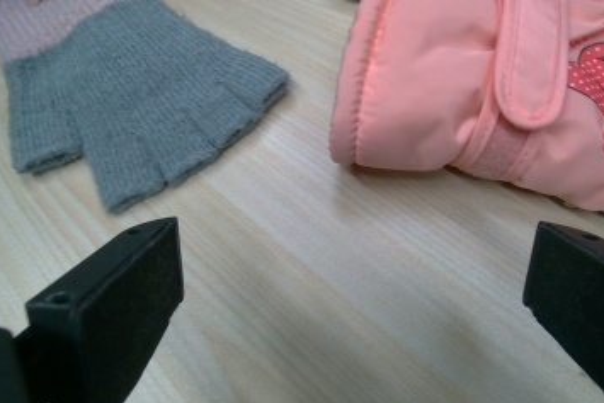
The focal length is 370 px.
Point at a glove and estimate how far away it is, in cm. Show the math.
Location: (136, 94)
Opposite edges: (9, 106), (269, 106)
Size in the image = 269 - 9 = 260 px
Actual size: about 12.1 cm
Distance = focal length * actual size / size in the image = 370 * 12.1 / 260 = 17.2 cm
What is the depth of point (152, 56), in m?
0.17
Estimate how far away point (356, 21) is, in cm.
11.9
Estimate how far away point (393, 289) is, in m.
0.12
